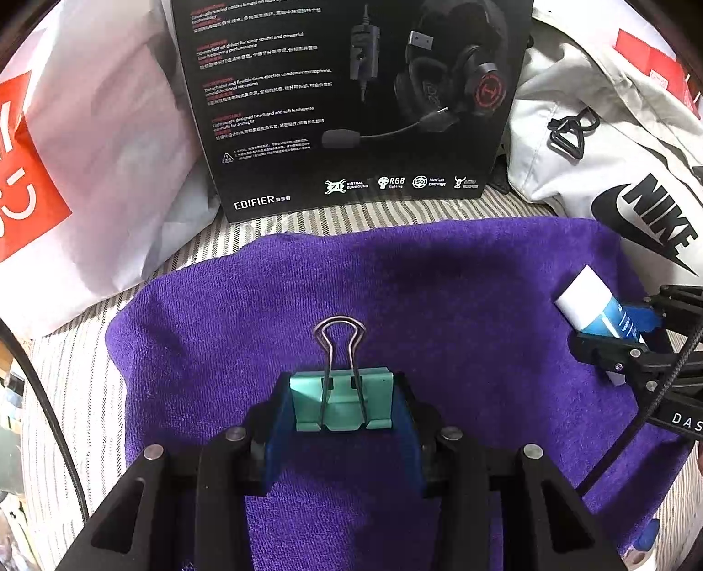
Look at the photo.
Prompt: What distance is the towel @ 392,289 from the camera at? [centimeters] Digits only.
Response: 14.5

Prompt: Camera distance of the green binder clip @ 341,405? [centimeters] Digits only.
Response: 10.5

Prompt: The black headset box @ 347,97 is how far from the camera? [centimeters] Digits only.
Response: 13.6

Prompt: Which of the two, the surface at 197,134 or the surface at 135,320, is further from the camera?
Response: surface at 197,134

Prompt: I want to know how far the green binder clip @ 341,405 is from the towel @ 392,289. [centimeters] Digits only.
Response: 6.6

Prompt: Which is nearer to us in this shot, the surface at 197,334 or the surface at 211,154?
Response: surface at 197,334

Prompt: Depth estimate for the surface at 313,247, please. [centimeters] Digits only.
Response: 13.0

